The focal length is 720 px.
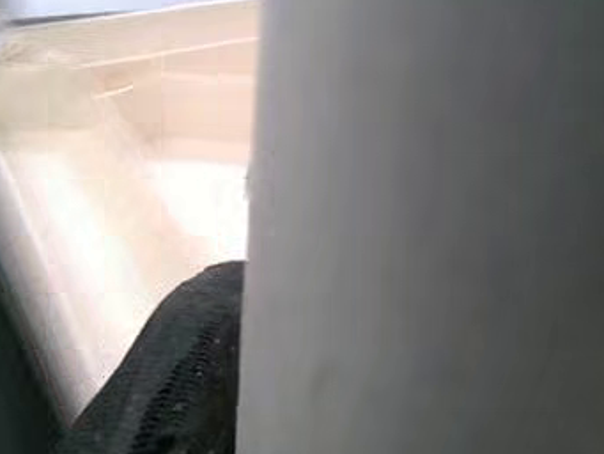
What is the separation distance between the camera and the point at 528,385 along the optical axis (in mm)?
49

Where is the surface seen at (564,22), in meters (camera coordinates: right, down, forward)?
(0.015, -0.012, 0.039)

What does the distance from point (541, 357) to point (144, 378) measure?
0.036 meters

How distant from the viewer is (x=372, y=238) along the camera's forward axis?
50mm

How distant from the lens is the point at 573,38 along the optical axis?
40 mm

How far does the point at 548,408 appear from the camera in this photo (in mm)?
50

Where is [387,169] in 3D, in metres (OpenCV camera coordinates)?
(0.006, -0.004, 0.048)

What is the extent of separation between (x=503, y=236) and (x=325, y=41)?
0.018 meters

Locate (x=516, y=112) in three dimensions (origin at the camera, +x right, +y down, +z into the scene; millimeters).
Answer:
(13, -7, 42)

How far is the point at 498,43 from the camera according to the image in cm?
4.1

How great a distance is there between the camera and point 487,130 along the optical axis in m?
0.043

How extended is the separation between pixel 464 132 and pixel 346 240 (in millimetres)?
12

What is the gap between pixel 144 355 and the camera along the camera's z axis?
7.0 cm

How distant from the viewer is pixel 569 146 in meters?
0.042

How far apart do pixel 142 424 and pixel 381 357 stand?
0.023 m

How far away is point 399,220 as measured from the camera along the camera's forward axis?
0.049 m
